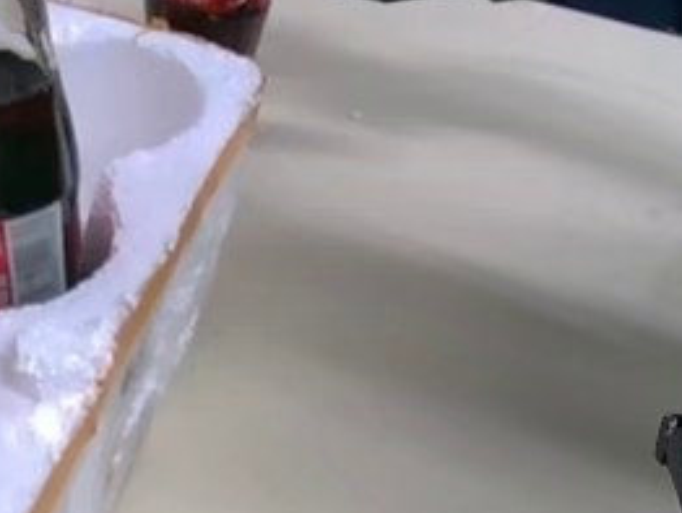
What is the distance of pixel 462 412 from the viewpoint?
1.198ft

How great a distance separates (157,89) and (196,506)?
13.2cm

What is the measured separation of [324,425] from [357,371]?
3.3cm

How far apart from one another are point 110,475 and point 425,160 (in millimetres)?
271

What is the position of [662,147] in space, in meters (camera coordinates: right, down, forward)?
(0.169, -0.056, 0.575)

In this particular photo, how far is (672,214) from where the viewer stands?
0.515m

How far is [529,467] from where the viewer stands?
1.153ft

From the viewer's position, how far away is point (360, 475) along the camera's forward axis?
0.330m

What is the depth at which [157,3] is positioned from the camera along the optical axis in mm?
436

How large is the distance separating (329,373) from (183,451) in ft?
0.222

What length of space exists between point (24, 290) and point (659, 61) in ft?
1.740

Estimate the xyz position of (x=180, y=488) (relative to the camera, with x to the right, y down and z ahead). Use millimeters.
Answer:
(-49, 72, 308)

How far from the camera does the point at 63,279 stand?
0.245 metres

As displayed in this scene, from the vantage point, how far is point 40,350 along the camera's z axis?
0.703ft

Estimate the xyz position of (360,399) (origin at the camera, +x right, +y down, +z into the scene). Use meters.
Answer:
(0.006, 0.050, 0.358)

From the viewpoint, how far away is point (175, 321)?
0.302m

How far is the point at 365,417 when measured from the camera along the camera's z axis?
351mm

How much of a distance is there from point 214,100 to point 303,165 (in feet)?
0.542
